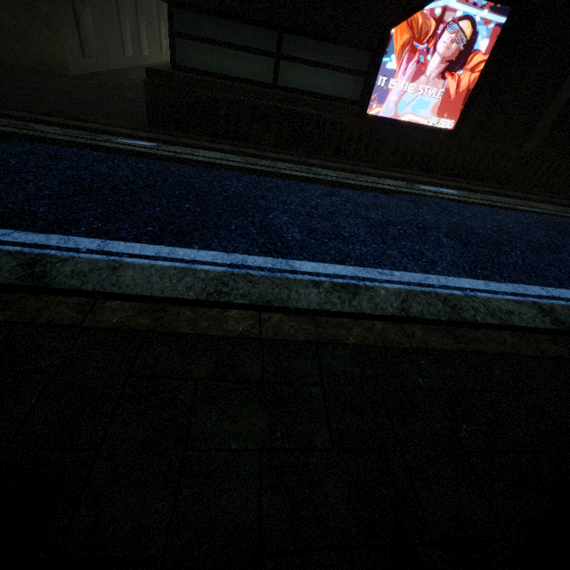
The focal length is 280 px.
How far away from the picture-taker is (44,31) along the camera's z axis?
26.4 feet

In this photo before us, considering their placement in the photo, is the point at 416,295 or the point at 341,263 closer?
the point at 416,295

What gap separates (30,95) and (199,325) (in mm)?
7707

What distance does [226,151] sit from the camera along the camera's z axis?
5668mm

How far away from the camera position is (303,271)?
2941 mm

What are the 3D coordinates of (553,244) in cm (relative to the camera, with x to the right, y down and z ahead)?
(442, -67, 469)

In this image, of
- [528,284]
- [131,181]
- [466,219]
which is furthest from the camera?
[466,219]

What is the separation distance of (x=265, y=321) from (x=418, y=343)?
1.29 metres

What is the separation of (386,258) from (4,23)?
40.1 feet

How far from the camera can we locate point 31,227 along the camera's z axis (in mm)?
2750

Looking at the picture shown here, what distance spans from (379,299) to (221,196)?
8.47 ft

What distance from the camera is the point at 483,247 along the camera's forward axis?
414 centimetres

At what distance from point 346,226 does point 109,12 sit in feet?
44.1

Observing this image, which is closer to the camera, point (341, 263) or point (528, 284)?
point (341, 263)

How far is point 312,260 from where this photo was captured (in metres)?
3.12

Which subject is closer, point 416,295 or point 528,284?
point 416,295

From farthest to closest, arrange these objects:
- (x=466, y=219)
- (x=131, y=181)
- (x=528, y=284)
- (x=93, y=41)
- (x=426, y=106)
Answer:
(x=93, y=41) → (x=426, y=106) → (x=466, y=219) → (x=131, y=181) → (x=528, y=284)

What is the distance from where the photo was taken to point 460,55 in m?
5.38

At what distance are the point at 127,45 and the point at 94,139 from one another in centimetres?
1092

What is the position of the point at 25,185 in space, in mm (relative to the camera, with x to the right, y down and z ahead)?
(-3035, -1161, 3332)

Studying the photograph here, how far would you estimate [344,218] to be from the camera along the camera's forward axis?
4102mm

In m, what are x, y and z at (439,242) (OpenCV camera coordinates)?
(2.18, -0.60, 4.02)

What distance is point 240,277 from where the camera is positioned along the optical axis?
270 cm
